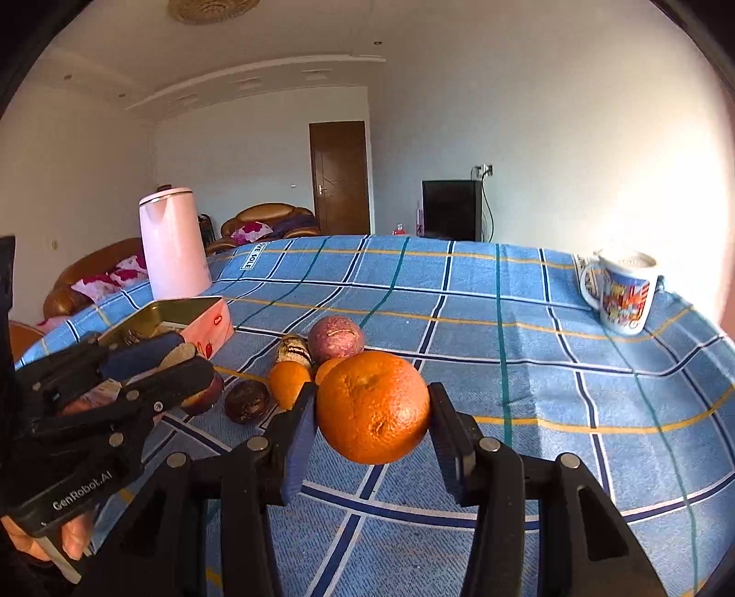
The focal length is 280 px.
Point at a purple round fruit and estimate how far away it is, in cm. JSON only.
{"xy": [335, 336], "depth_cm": 22.6}
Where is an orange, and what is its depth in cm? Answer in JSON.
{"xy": [373, 398], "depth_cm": 9.4}
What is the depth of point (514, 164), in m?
1.25
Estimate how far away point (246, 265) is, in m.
0.54
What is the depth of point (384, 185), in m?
3.60
